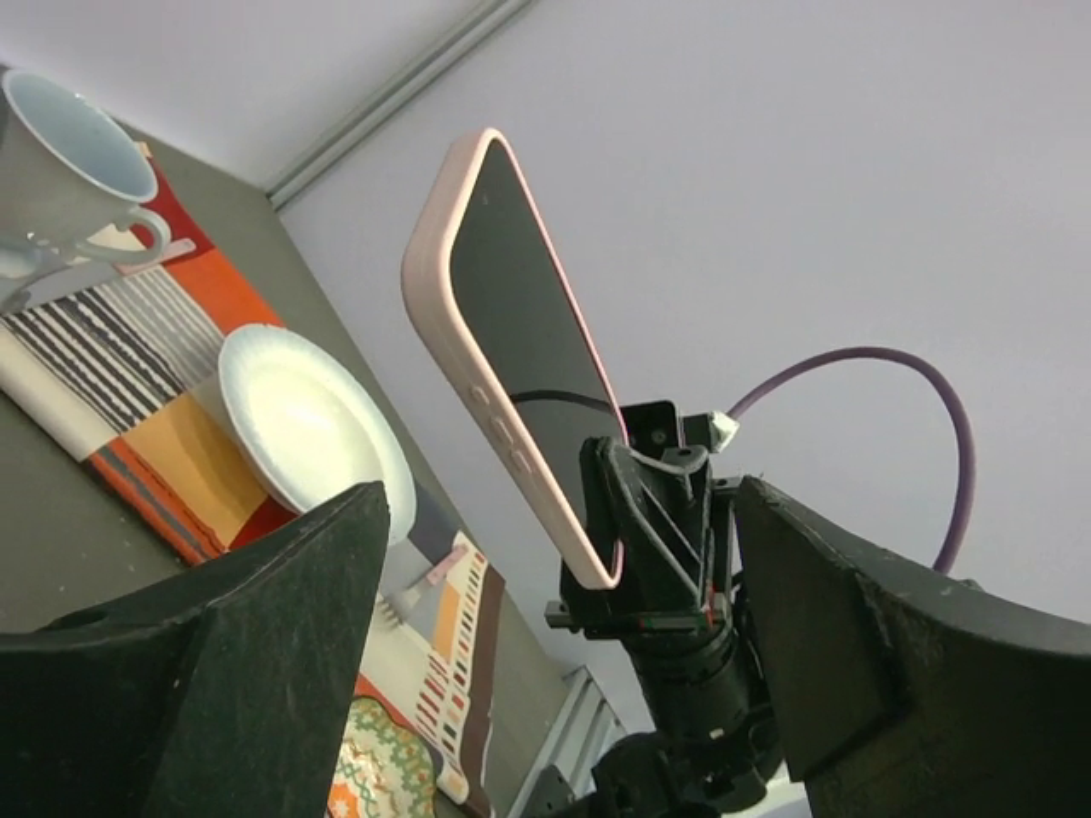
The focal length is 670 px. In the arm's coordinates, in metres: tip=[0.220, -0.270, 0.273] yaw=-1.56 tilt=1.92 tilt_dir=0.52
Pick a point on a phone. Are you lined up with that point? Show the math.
Phone: at (513, 350)
Spot straight below the gripper: below the picture
Error right in the picture ≈ -0.029 m
Error up in the picture ≈ 0.037 m
Picture right, in the arm's axes = (cos(yaw), sin(yaw)) = (cos(-1.56), sin(-1.56)) = (0.011, -1.000)
Picture up, in the arm's axes = (-sin(yaw), cos(yaw)) = (1.000, 0.011)
Move = error right × picture right + error up × picture up = -0.029 × (0.011, -1.000) + 0.037 × (1.000, 0.011) = (0.037, 0.029) m
New position = tip + move = (0.220, -0.270) + (0.037, 0.029) = (0.257, -0.241) m
Distance to move = √(0.037² + 0.029²) = 0.047 m
Lined up (within 0.02 m)? 0.047 ≥ 0.02, so no
